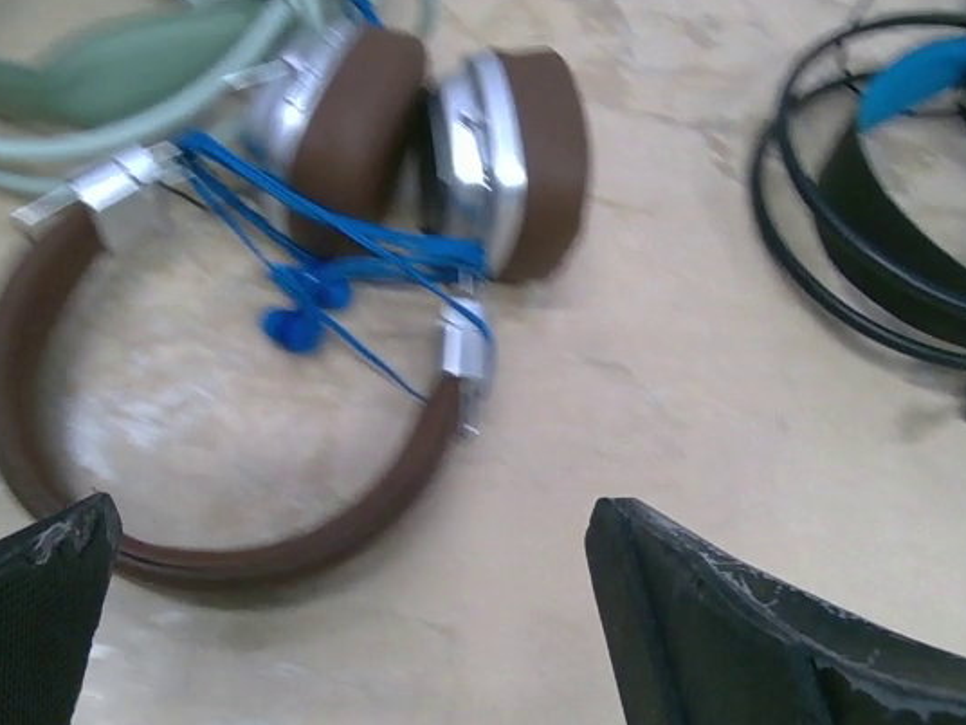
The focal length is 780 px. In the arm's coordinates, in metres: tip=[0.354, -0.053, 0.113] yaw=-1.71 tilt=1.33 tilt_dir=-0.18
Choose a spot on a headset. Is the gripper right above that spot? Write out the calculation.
Headset: at (355, 145)
Spot straight below the gripper: (329, 622)
Offset right in the picture ≈ -0.004 m
Offset up in the picture ≈ 0.128 m
Picture right, in the arm's axes = (cos(yaw), sin(yaw)) = (cos(-1.71), sin(-1.71)) = (-0.139, -0.990)
Picture up, in the arm's axes = (-sin(yaw), cos(yaw)) = (0.990, -0.139)
Move = offset right · picture right + offset up · picture up = -0.004 · (-0.139, -0.990) + 0.128 · (0.990, -0.139) = (0.127, -0.014) m
Goal = tip + move = (0.354, -0.053) + (0.127, -0.014) = (0.481, -0.067) m
Distance to move = √(0.127² + (-0.014)²) = 0.128 m
Lined up (within 0.02 m)? 0.128 ≥ 0.02, so no
